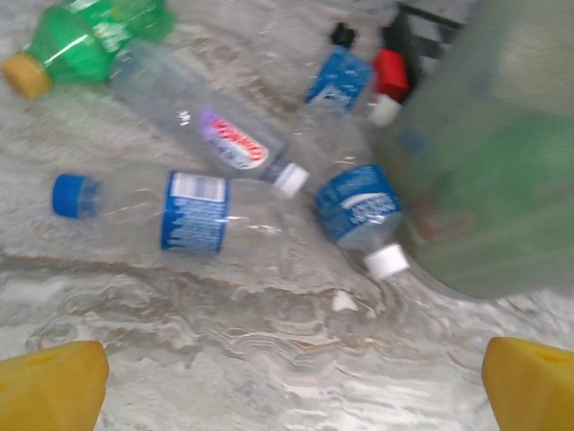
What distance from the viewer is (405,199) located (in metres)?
0.321

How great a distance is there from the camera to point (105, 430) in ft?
0.733

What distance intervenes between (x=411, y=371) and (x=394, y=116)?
9.15 inches

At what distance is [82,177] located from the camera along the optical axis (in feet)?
0.825

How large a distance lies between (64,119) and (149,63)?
0.274 feet

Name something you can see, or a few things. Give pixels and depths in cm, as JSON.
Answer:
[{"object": "bin", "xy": [494, 161], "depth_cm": 24.3}]

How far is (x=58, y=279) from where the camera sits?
25.3cm

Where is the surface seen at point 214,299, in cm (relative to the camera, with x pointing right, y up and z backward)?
(-5.4, -6.3, -28.2)

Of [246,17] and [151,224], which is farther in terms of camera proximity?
[246,17]

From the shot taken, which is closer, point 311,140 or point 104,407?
point 104,407

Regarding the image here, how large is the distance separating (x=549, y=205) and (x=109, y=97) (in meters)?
0.349

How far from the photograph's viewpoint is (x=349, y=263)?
13.23 inches

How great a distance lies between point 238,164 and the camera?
29.7cm

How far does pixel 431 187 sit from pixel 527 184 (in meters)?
0.072

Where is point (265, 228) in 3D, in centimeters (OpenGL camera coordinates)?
(-1.5, -1.0, -26.6)

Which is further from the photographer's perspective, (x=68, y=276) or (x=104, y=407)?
(x=68, y=276)

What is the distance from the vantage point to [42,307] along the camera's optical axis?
9.54 inches

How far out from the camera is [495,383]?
0.287ft
